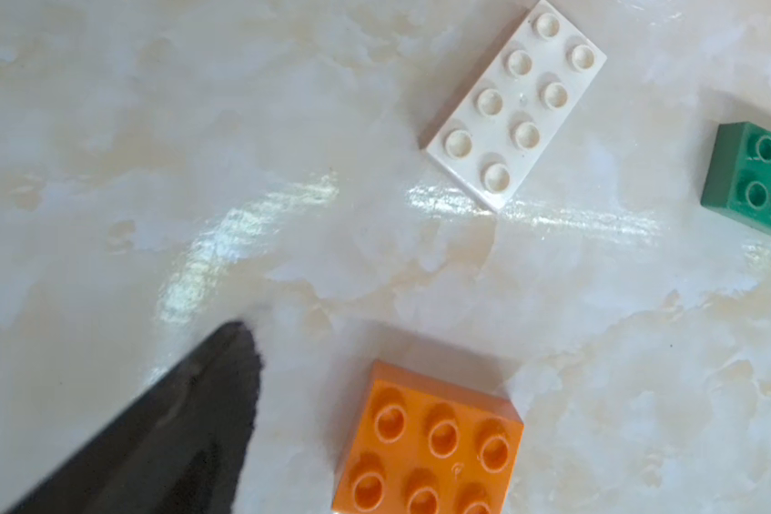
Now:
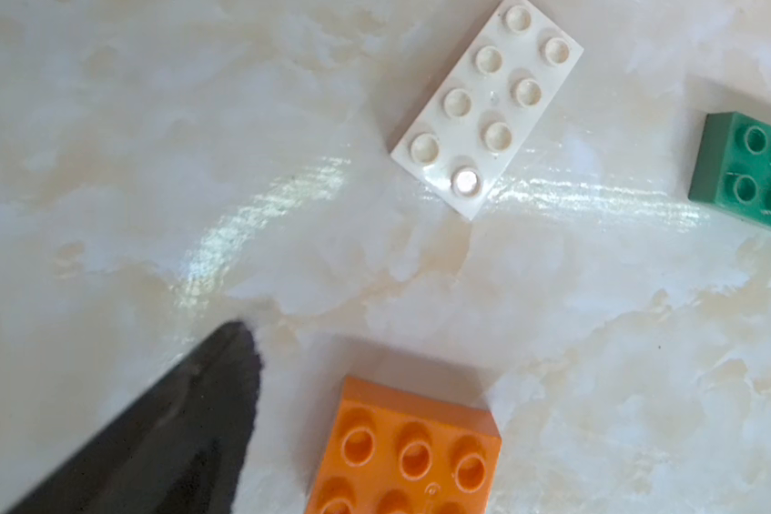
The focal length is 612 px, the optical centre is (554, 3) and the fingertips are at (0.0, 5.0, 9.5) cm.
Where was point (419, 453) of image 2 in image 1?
[447, 433]
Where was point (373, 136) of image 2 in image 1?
[406, 133]
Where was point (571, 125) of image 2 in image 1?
[591, 130]
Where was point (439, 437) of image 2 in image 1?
[465, 418]
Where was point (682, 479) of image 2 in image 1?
[690, 474]
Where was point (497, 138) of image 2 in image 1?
[525, 137]
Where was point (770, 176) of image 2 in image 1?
out of view
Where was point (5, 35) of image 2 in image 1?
[68, 24]
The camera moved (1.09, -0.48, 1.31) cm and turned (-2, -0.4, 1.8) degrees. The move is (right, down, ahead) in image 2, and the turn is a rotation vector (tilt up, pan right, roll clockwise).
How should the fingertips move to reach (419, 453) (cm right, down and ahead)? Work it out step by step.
In image 1: (447, 433)
Lens distortion: small
Without the rotation = (447, 433) rotated by (2, 0.4, -1.8) degrees = (467, 404)
Parallax in y = 404 - 453 = -49 px
Pixels from centre = 404 - 3 = 401 px
Depth = (focal length * move down - pixels from centre * move ahead) / parallax = (612 * (-0.48) - 401 * 1.31) / (-49) = (-293.76 - 525.31) / (-49) = -819.07 / (-49) = 16.7 cm
Right of the camera ~ -3.7 cm
Down from the camera ~ 11.5 cm
Offset = (right, down, depth) - fingertips = (-3.7, 11.5, 16.7) - (0.0, 5.0, 9.5) = (-3.7, 6.5, 7.2) cm
If I closed now, would that point be between the fingertips? no
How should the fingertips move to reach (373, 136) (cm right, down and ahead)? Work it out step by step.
In image 1: (406, 133)
Lens distortion: small
Without the rotation = (406, 133) rotated by (2, 0.4, -1.8) degrees = (415, 115)
Parallax in x = 415 - 373 = 42 px
Pixels from centre = 415 - 554 = -139 px
Depth = (focal length * move right - pixels from centre * move ahead) / parallax = (612 * 1.09 - (-139) * 1.31) / 42 = (667.08 - (-182.09)) / 42 = 849.17 / 42 = 20.2 cm
Right of the camera ~ -6.0 cm
Down from the camera ~ 4.1 cm
Offset = (right, down, depth) - fingertips = (-6.0, 4.1, 20.2) - (0.0, 5.0, 9.5) = (-6.0, -0.9, 10.7) cm
If I closed now, would that point be between the fingertips? no
